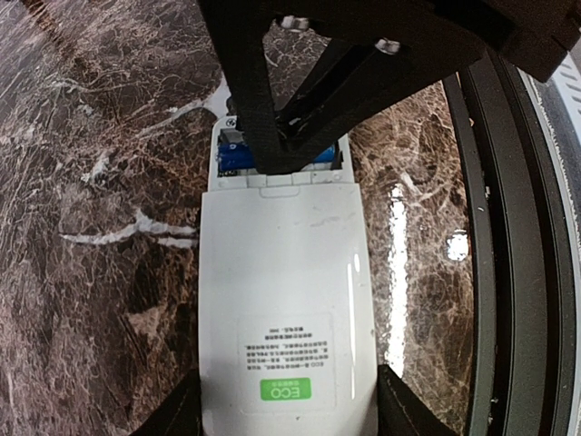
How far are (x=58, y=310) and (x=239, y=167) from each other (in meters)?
0.104

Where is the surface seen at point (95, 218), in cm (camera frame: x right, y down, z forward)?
(-8.5, 0.0, 12.4)

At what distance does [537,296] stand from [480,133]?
79mm

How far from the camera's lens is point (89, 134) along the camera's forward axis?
141 mm

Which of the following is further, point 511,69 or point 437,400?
point 511,69

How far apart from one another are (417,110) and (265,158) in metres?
0.081

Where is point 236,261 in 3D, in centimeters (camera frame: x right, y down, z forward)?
(-1.4, 1.3, 9.6)

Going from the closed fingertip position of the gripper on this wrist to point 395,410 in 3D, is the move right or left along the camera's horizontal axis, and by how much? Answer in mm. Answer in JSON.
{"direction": "right", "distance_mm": 28}

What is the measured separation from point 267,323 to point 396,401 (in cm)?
4.4

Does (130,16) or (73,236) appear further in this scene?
(130,16)

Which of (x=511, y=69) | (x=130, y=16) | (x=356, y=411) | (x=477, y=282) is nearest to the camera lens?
(x=356, y=411)

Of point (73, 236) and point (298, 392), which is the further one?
point (73, 236)

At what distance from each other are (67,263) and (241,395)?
0.098 m

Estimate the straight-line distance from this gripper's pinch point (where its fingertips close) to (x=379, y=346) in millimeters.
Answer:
34

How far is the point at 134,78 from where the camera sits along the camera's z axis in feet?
0.499

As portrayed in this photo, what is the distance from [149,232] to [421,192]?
11.2 cm

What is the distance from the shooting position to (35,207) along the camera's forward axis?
0.129 metres

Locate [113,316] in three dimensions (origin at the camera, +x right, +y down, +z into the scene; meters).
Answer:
(-0.069, 0.039, 0.109)

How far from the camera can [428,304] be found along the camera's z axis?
0.102 metres

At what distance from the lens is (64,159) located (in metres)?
0.138

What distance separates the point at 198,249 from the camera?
4.56 inches

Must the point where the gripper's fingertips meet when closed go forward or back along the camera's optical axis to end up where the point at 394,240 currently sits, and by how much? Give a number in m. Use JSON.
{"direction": "forward", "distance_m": 0.019}

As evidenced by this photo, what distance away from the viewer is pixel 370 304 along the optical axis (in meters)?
0.089

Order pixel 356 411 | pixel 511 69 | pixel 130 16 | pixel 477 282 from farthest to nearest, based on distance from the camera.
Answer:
pixel 130 16
pixel 511 69
pixel 477 282
pixel 356 411

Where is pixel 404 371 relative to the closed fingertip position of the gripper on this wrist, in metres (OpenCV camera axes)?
(0.041, 0.000, 0.003)

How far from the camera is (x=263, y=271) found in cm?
9.4

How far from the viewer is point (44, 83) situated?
16.5 centimetres
